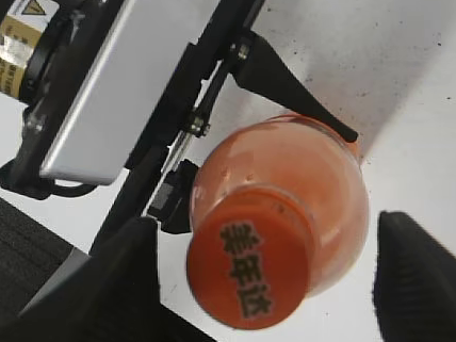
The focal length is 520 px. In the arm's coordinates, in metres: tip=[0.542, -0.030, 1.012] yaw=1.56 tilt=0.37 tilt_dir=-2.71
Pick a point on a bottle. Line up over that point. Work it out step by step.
Bottle: pixel (278, 201)
Going straight down, the gripper lands at: (268, 255)
Gap right in the image ≈ 0.002 m
Gap up in the image ≈ 0.012 m
Image right, in the arm's axes = (cos(yaw), sin(yaw)) = (cos(1.56), sin(1.56)) = (0.011, 1.000)
Image up, in the arm's axes = (-sin(yaw), cos(yaw)) = (-1.000, 0.011)
Move = gap right × image right + gap up × image up = 0.002 × (0.011, 1.000) + 0.012 × (-1.000, 0.011) = (-0.012, 0.002) m
Target = tip + move = (0.542, -0.030) + (-0.012, 0.002) = (0.530, -0.028) m
Length of the move = √((-0.012)² + 0.002²) = 0.012 m
Lined up to begin with (within 0.02 m)? 0.012 < 0.02, so yes
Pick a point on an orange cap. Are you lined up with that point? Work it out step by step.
Orange cap: pixel (250, 250)
Going straight down, the gripper lands at: (268, 255)
Gap right in the image ≈ -0.003 m
Gap up in the image ≈ 0.003 m
Image right, in the arm's axes = (cos(yaw), sin(yaw)) = (cos(1.56), sin(1.56)) = (0.011, 1.000)
Image up, in the arm's axes = (-sin(yaw), cos(yaw)) = (-1.000, 0.011)
Move = gap right × image right + gap up × image up = -0.003 × (0.011, 1.000) + 0.003 × (-1.000, 0.011) = (-0.003, -0.003) m
Target = tip + move = (0.542, -0.030) + (-0.003, -0.003) = (0.539, -0.033) m
Length of the move = √((-0.003)² + (-0.003)²) = 0.004 m
Lined up (within 0.02 m)? 0.004 < 0.02, so yes
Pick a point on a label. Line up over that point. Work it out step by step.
Label: pixel (30, 15)
Going straight down, the gripper lands at: (268, 255)
Gap right in the image ≈ -0.108 m
Gap up in the image ≈ 0.068 m
Image right, in the arm's axes = (cos(yaw), sin(yaw)) = (cos(1.56), sin(1.56)) = (0.011, 1.000)
Image up, in the arm's axes = (-sin(yaw), cos(yaw)) = (-1.000, 0.011)
Move = gap right × image right + gap up × image up = -0.108 × (0.011, 1.000) + 0.068 × (-1.000, 0.011) = (-0.069, -0.107) m
Target = tip + move = (0.542, -0.030) + (-0.069, -0.107) = (0.473, -0.137) m
Length of the move = √((-0.069)² + (-0.107)²) = 0.127 m
Lined up to begin with (within 0.02 m)? 0.127 ≥ 0.02, so no
